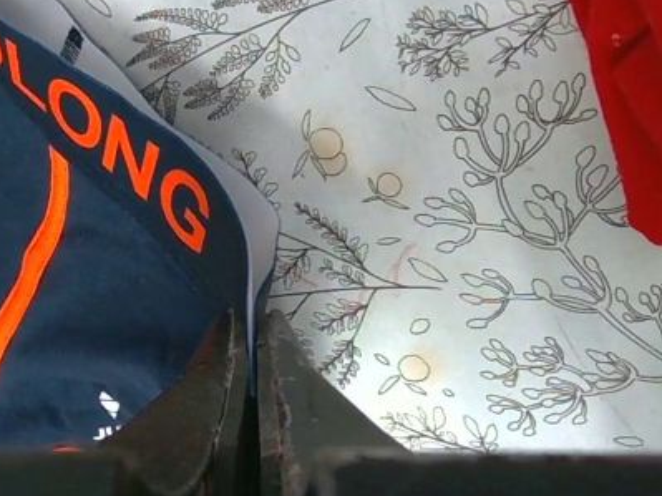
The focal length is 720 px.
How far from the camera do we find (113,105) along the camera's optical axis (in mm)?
174

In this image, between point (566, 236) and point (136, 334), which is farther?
point (136, 334)

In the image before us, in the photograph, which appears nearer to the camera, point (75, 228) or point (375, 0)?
point (375, 0)

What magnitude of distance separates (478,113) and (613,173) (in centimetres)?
3.4

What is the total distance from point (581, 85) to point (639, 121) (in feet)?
0.072

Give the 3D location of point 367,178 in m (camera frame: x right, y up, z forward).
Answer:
(0.009, 0.019, 0.196)

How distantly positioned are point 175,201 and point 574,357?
112mm

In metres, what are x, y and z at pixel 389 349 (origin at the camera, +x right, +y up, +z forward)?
(0.016, -0.029, 0.212)

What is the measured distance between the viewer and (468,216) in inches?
7.53

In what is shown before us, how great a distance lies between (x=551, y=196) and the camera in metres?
0.183

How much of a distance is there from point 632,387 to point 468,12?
104mm

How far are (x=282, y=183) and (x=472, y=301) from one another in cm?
6.1

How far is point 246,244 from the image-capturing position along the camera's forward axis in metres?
0.160

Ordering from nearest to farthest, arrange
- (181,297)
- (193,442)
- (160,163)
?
1. (193,442)
2. (160,163)
3. (181,297)

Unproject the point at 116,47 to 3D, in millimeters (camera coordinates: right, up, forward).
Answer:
(-63, 59, 206)

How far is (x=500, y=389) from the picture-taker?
0.205 m

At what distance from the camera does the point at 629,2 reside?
0.145m

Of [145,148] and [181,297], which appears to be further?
[181,297]

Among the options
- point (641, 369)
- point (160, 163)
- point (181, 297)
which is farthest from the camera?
point (181, 297)

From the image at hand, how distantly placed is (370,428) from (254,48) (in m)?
0.133

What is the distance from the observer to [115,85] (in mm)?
202

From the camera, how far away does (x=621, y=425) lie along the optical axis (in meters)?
0.198

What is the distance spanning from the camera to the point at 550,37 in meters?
0.170
